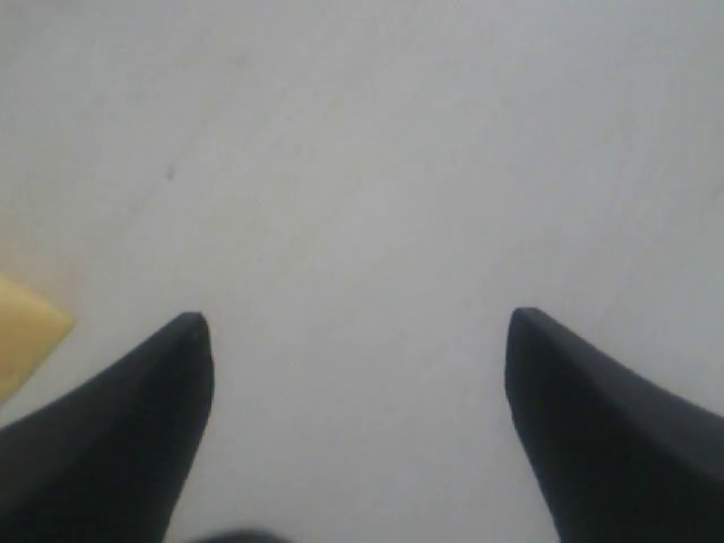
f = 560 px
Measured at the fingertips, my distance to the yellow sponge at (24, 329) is 11.5 cm.
